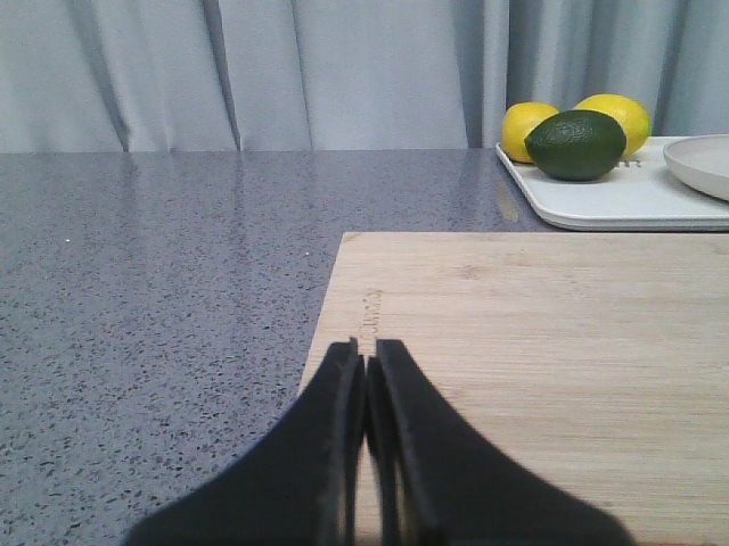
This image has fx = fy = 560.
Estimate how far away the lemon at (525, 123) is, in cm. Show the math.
True size ≈ 5.9 cm
Edge pixels: (509, 156), (536, 102)
Apparent size = sqrt((536 - 509)^2 + (156 - 102)^2) = 60 px
Distance = focal length * true size / apparent size = 560 * 5.9 / 60 = 55.1 cm
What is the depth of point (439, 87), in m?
0.65
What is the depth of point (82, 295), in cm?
34.1
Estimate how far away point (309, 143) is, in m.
0.67
